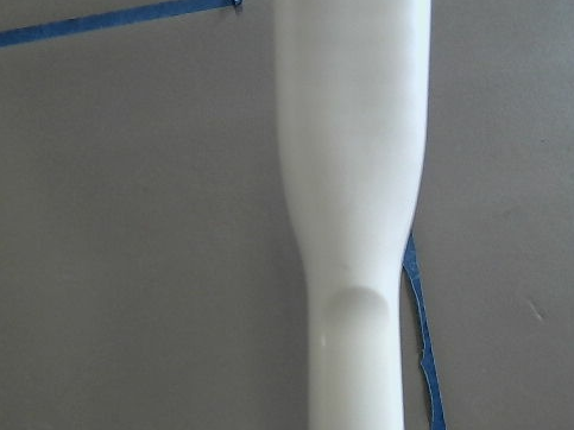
If I'm looking through this camera, how far away is the spot at pixel column 115, row 409? 36.2cm.
What distance separates the spot at pixel column 254, row 137 from the camera? 36.5cm.
Estimate the camera's range to the spot at pixel column 137, row 168. 36.7cm.
